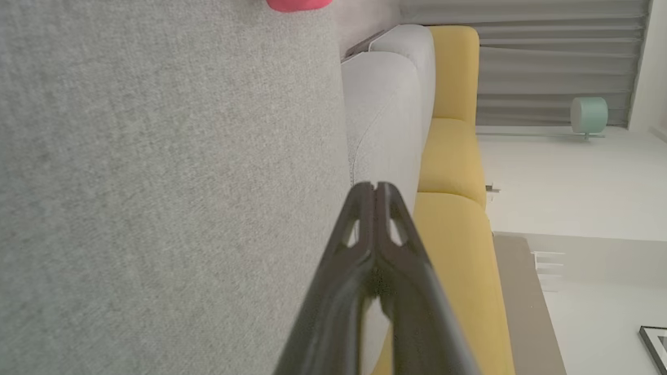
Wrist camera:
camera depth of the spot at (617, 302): 185 cm
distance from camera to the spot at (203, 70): 17 cm
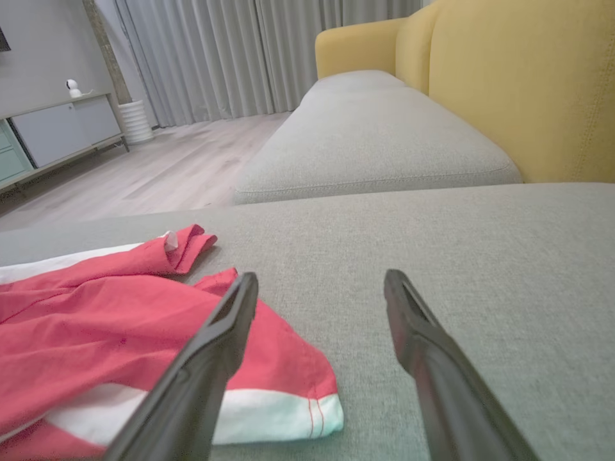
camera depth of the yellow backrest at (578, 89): 45 cm
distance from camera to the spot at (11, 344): 22 cm
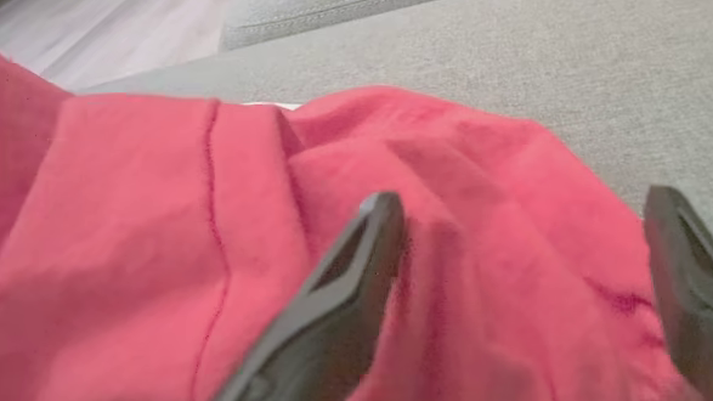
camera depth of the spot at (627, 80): 23 cm
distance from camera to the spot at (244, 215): 15 cm
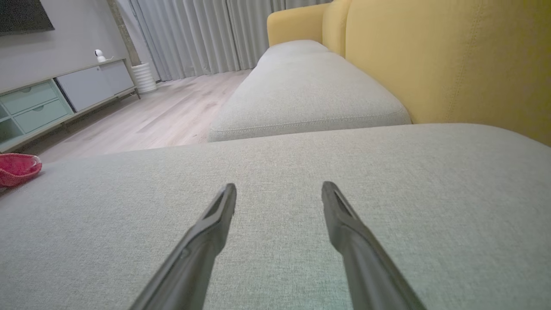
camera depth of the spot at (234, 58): 340 cm
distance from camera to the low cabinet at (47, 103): 166 cm
